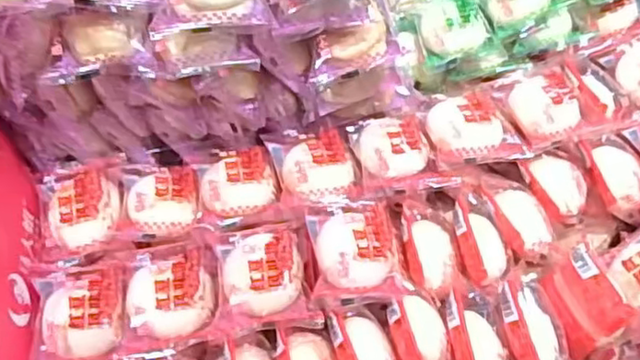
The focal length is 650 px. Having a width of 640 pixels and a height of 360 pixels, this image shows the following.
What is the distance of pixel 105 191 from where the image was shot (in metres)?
0.51

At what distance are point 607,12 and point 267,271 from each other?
393 mm

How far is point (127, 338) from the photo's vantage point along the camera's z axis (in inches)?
18.15

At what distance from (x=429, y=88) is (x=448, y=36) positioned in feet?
0.17

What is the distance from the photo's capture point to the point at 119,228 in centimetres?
49.8

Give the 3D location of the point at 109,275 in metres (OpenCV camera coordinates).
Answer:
(-0.151, 0.069, 0.475)

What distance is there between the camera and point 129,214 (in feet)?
1.66

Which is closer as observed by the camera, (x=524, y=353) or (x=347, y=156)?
(x=524, y=353)

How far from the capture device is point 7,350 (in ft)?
1.40

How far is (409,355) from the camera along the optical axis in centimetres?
44.6

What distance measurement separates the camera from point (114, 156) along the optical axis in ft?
1.76

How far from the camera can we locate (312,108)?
0.51m

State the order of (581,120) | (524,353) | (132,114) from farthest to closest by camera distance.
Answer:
(581,120) → (132,114) → (524,353)

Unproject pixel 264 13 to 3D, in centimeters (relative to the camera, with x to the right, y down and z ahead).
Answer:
(-3.6, -10.9, 42.5)

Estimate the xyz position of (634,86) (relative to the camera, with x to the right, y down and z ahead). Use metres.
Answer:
(0.270, -0.081, 0.546)

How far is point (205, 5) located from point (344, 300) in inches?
8.48

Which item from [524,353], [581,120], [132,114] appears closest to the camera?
[524,353]

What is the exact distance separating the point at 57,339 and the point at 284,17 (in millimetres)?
268

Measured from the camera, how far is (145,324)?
449mm

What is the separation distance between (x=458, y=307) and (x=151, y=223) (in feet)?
0.77

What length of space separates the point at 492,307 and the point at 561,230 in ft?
0.31

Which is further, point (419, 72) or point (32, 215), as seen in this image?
point (419, 72)

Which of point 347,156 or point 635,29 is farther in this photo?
point 635,29
